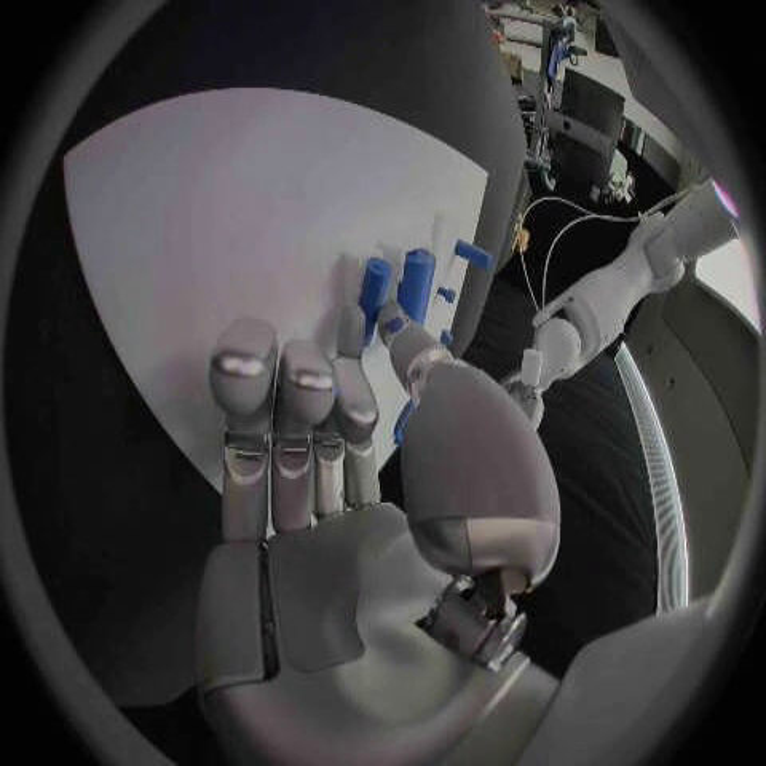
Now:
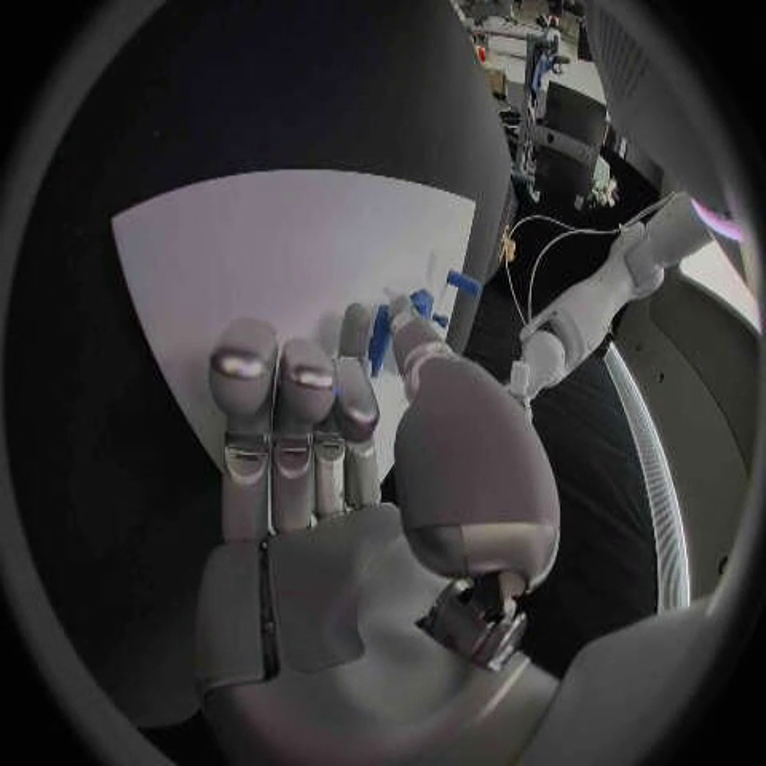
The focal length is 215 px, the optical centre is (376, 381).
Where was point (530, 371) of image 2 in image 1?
[543, 360]
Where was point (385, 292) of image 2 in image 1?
[378, 246]
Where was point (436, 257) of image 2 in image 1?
[442, 221]
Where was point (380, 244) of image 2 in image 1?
[373, 191]
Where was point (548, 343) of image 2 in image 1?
[562, 332]
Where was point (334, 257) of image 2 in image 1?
[312, 197]
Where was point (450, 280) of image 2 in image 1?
[459, 250]
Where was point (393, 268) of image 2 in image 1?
[390, 223]
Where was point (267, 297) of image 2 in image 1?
[225, 237]
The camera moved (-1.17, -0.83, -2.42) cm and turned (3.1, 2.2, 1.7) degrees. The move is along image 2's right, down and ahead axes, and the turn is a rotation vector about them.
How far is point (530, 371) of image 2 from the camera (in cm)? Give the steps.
In image 1: (543, 360)
Lens distortion: too large to triangulate
Depth by eye ≈ 35.5 cm
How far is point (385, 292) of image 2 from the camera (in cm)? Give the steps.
In image 1: (378, 246)
Lens distortion: too large to triangulate
Depth by eye ≈ 16.4 cm
